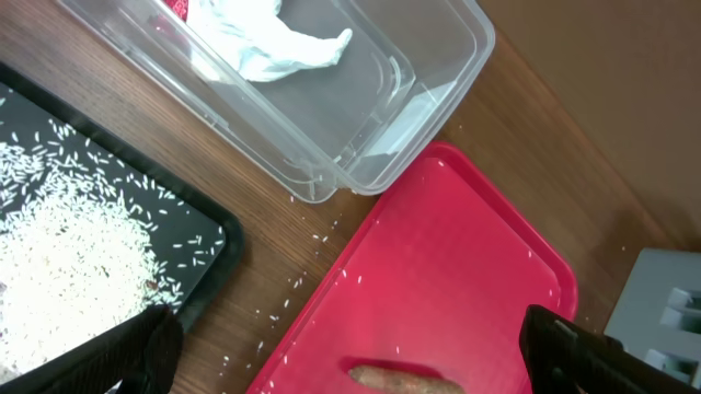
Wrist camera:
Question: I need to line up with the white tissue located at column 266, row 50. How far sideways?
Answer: Left 73 mm.

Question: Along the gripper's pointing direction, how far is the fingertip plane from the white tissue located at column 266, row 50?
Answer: 256 mm.

